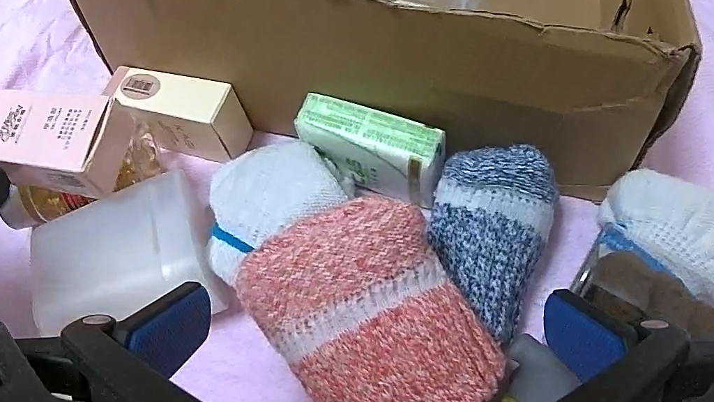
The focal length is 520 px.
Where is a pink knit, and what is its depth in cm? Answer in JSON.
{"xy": [355, 301], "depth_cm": 15.5}
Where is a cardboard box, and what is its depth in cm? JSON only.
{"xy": [580, 55], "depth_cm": 16.7}
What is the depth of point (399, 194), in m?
0.23
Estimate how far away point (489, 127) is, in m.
0.21
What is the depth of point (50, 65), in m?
0.32
